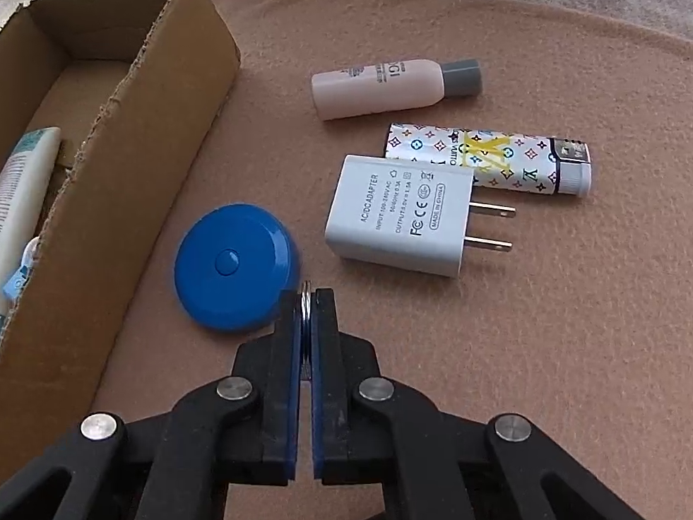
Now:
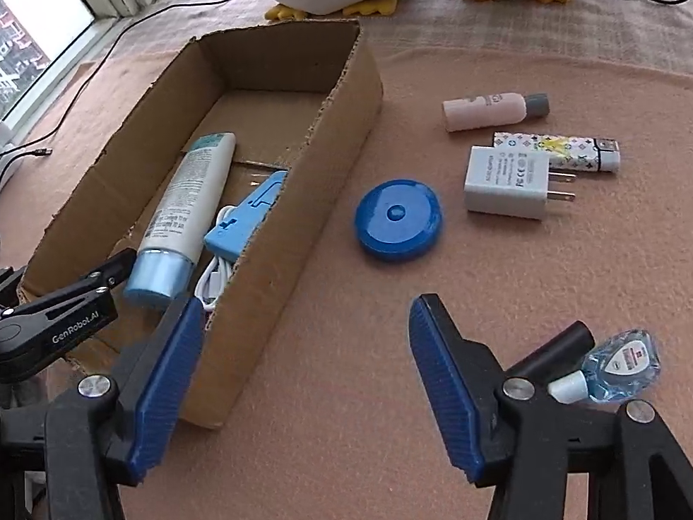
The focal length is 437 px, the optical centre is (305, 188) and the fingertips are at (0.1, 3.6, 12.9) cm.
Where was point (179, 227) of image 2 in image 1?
out of view
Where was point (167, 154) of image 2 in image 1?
out of view
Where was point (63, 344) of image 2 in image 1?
out of view
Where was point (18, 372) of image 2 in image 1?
out of view
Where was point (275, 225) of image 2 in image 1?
[48, 281]
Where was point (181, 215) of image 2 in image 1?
out of view
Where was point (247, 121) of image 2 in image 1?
[79, 107]
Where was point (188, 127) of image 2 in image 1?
[21, 118]
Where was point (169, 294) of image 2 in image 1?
out of view
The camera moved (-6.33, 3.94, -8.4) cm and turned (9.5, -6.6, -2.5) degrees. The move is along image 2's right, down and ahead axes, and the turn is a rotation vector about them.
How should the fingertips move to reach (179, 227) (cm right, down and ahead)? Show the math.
Same point in image 1: out of view, so can't triangulate
Estimated depth ≈ 26.2 cm
Right of the camera ≈ -7.8 cm
Down from the camera ≈ 2.4 cm
From the fingertips = (right, down, depth) - fingertips = (-7.8, 2.4, 26.2) - (0.1, 3.6, 12.9) = (-7.9, -1.2, 13.3) cm
Would closing now pinch that exact spot? no
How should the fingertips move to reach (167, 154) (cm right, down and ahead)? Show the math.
Same point in image 1: out of view, so can't triangulate
Estimated depth ≈ 34.9 cm
Right of the camera ≈ -11.4 cm
Down from the camera ≈ -2.9 cm
From the fingertips = (right, down, depth) - fingertips = (-11.4, -2.9, 34.9) - (0.1, 3.6, 12.9) = (-11.5, -6.5, 22.0) cm
Would closing now pinch that exact spot? no
